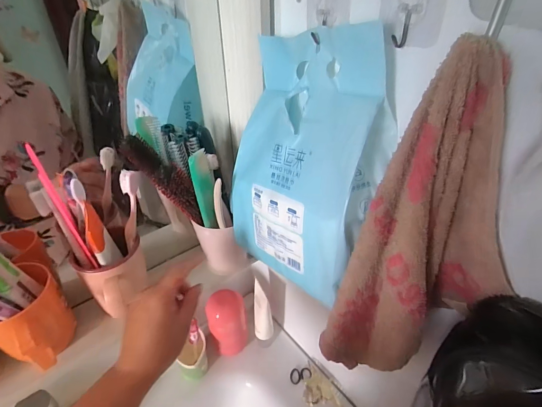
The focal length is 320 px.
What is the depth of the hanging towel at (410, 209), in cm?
27.6
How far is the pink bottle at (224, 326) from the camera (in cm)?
64.1
